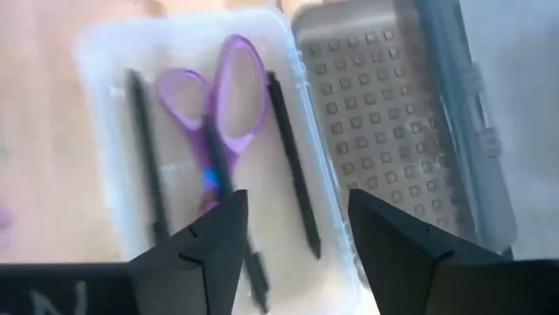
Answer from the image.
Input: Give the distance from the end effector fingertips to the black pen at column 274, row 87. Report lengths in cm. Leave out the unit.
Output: 13.2
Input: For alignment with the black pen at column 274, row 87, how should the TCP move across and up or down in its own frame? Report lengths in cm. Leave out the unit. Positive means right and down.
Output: (-1.4, -2.9)
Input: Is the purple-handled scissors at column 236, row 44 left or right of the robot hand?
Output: left
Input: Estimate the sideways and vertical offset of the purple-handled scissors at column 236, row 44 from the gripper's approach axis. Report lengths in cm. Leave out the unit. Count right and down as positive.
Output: (-4.4, -6.0)
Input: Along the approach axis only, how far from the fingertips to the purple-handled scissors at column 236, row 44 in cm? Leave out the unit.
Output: 14.0
